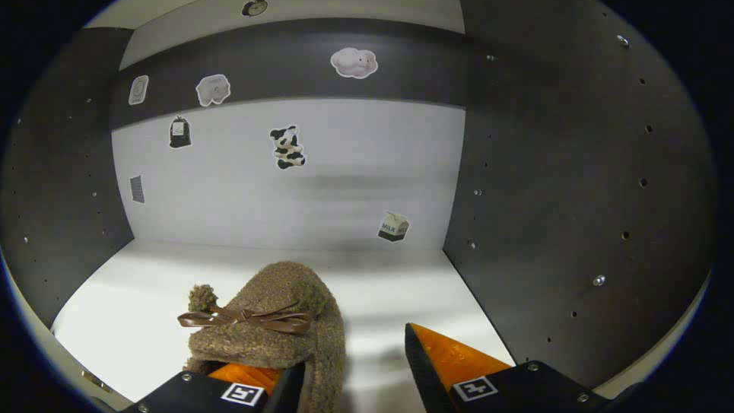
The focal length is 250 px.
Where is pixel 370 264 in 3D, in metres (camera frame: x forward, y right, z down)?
(0.309, 0.006, 0.085)

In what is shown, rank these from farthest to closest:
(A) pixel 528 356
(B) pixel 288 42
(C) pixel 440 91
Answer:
(C) pixel 440 91 → (B) pixel 288 42 → (A) pixel 528 356

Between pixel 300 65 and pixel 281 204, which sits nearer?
pixel 300 65

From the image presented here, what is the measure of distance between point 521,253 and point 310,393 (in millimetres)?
199

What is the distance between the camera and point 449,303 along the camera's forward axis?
9.41 inches

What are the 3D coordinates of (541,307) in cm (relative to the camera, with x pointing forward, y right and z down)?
(14.1, 14.3, 9.0)

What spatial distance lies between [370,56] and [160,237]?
0.426 m

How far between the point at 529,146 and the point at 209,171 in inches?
13.81

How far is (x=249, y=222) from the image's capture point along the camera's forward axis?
29.5 centimetres

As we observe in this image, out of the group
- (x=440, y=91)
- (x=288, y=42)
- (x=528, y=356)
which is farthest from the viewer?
(x=440, y=91)

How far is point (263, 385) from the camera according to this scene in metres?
0.065

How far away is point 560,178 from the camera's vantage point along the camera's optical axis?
0.136m

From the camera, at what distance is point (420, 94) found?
253mm

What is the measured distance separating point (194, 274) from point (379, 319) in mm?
237

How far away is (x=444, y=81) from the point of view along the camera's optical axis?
0.248m

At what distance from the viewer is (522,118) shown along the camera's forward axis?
0.172 metres

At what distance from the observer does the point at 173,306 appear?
0.182 m

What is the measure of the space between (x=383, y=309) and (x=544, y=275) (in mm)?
160

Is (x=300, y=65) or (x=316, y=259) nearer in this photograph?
(x=300, y=65)

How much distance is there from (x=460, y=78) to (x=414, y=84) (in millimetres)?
64

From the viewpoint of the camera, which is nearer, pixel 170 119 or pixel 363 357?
pixel 363 357

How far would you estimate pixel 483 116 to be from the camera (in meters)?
0.232

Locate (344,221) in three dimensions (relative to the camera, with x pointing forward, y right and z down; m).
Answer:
(0.311, -0.028, 0.022)
